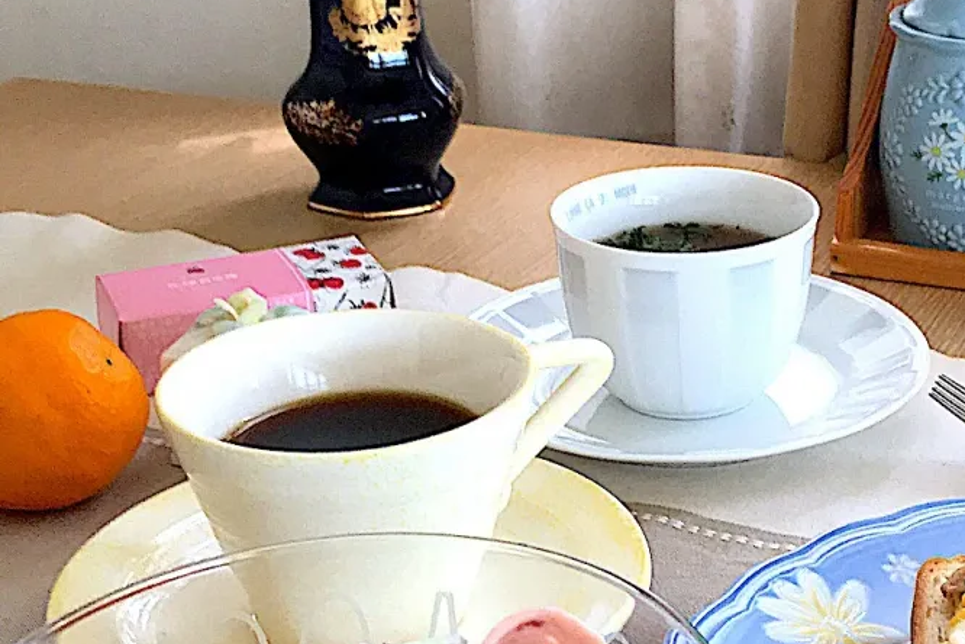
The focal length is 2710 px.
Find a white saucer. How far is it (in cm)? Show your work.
Pixel: (232, 633)
Opposite edges: (48, 617), (644, 544)
Apparent size = sqrt((644 - 48)^2 + (617 - 544)^2) = 600 px
Real size ≈ 14.5 cm
Distance from the camera = focal length * real size / apparent size = 2710 * 14.5 / 600 = 65.5 cm
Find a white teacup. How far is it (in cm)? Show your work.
Pixel: (365, 477)
Opposite edges: (210, 521), (610, 366)
Apparent size = sqrt((610 - 210)^2 + (521 - 366)^2) = 429 px
Real size ≈ 10.9 cm
Distance from the camera = focal length * real size / apparent size = 2710 * 10.9 / 429 = 68.9 cm
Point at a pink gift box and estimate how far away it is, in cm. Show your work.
Pixel: (260, 271)
Opposite edges: (97, 319), (378, 263)
Apparent size = sqrt((378 - 97)^2 + (319 - 263)^2) = 287 px
Real size ≈ 9.1 cm
Distance from the camera = focal length * real size / apparent size = 2710 * 9.1 / 287 = 85.9 cm
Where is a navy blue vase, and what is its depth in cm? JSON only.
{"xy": [364, 10], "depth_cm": 97.9}
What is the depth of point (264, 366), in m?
0.72
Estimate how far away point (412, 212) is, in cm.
101.7
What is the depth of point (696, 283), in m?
0.79
